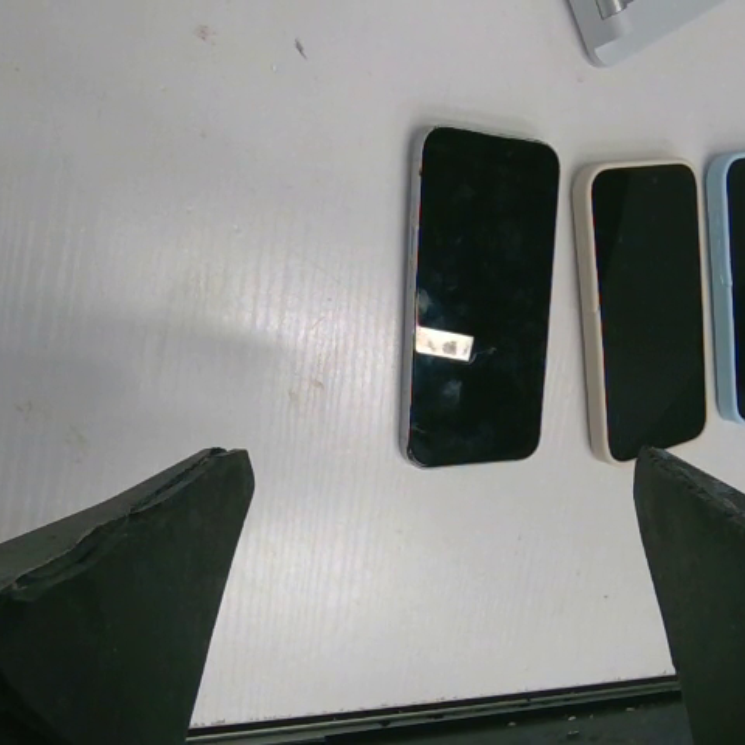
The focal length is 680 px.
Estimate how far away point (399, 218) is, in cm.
28.1
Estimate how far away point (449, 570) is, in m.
0.314
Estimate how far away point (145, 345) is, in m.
0.240
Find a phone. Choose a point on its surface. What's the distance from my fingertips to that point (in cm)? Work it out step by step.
Where the fingertips would meet: at (437, 463), depth: about 14.9 cm
Phone: at (481, 174), depth: about 28.8 cm
Forward = object depth - fingertip depth = 28.8 - 14.9 = 13.9 cm
Right of the fingertips: about 1.8 cm
Down from the fingertips: about -10.6 cm
Distance = sqrt(forward^2 + right^2 + down^2) = sqrt(13.9^2 + 1.8^2 + (-10.6)^2) = 17.6 cm
